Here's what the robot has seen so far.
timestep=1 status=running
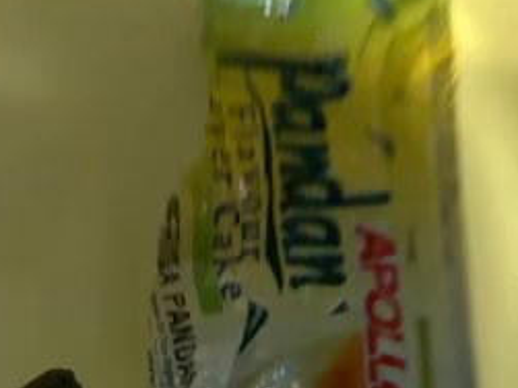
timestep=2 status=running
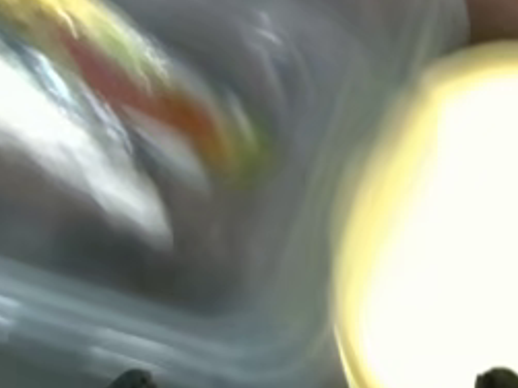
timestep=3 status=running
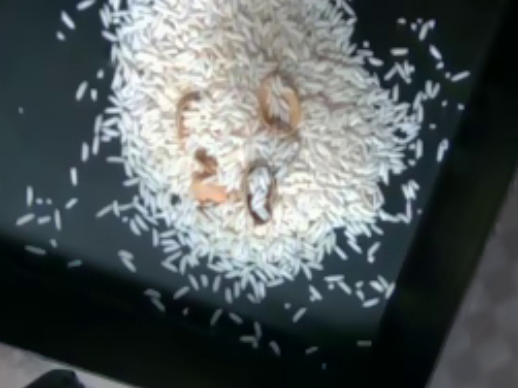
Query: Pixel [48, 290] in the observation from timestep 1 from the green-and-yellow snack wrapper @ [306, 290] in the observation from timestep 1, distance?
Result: Approximately 5 cm
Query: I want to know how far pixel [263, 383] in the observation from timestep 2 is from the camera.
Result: Approximately 26 cm
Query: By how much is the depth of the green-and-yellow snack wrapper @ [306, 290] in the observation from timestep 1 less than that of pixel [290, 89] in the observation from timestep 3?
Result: 12 cm
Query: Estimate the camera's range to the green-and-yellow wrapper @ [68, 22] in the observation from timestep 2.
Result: Approximately 24 cm
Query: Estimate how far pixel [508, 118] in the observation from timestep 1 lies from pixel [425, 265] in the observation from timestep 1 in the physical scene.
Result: Approximately 3 cm
